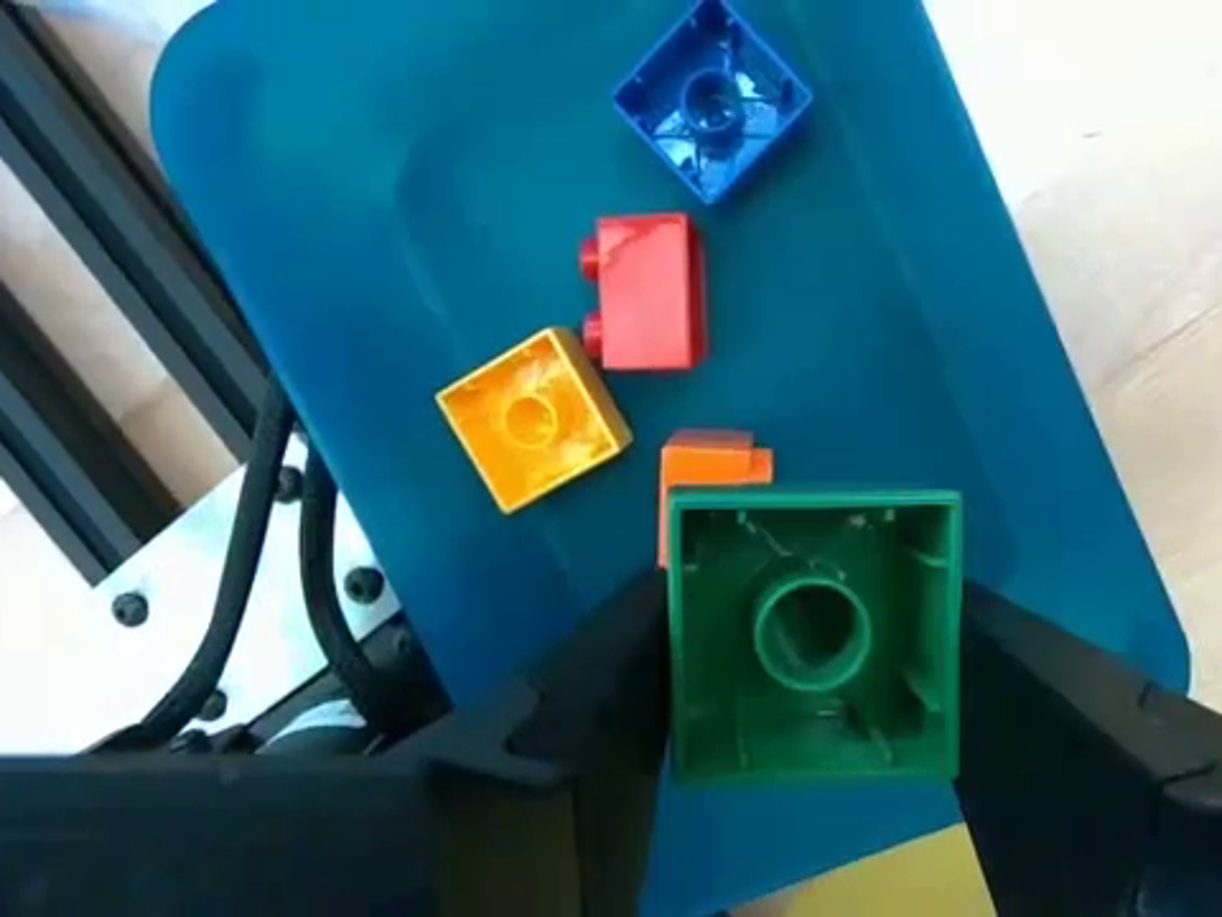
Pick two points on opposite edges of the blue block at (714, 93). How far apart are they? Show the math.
Physical span: about 3.2 cm
Edge pixels: (656, 152), (764, 44)
Span in pixels = sqrt((764 - 656)^2 + (152 - 44)^2) = 153 px
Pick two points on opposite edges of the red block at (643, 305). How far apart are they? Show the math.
Physical span: about 3.1 cm
Edge pixels: (641, 217), (646, 368)
Span in pixels = sqrt((646 - 641)^2 + (368 - 217)^2) = 151 px
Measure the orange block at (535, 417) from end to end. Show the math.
Physical span: about 3.4 cm
Edge pixels: (470, 455), (598, 381)
Span in pixels = sqrt((598 - 470)^2 + (455 - 381)^2) = 148 px
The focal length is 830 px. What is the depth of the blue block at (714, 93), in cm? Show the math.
Depth = focal length * physical span / span in pixels = 830 * 3.2 / 153 = 17.4 cm
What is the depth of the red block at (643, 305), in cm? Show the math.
Depth = focal length * physical span / span in pixels = 830 * 3.1 / 151 = 17.0 cm
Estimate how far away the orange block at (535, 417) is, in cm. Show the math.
Depth = focal length * physical span / span in pixels = 830 * 3.4 / 148 = 19.1 cm
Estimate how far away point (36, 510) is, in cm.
20.7
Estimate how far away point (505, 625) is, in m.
0.191
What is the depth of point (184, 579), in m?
0.204
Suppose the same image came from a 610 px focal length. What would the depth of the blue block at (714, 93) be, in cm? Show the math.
Depth = focal length * physical span / span in pixels = 610 * 3.2 / 153 = 12.8 cm
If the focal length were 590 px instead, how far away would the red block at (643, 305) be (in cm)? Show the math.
Depth = focal length * physical span / span in pixels = 590 * 3.1 / 151 = 12.1 cm
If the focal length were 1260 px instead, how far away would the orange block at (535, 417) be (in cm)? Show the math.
Depth = focal length * physical span / span in pixels = 1260 * 3.4 / 148 = 28.9 cm
